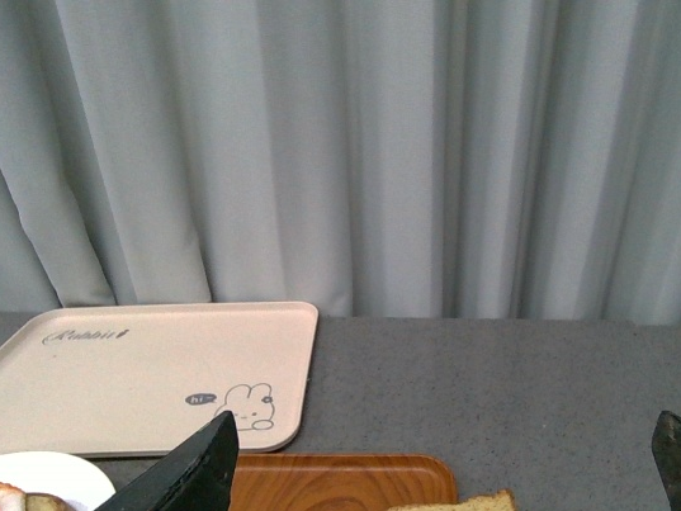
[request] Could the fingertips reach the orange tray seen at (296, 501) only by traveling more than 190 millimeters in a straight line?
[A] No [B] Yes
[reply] B
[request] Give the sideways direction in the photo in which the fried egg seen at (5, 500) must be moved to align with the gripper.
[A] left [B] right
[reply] B
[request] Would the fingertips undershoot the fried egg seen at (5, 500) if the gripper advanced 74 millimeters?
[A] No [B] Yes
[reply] B
